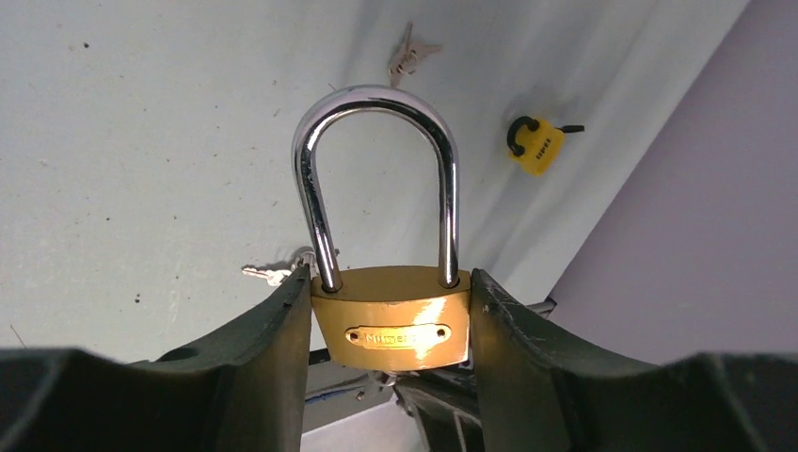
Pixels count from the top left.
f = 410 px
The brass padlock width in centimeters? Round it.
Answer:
5
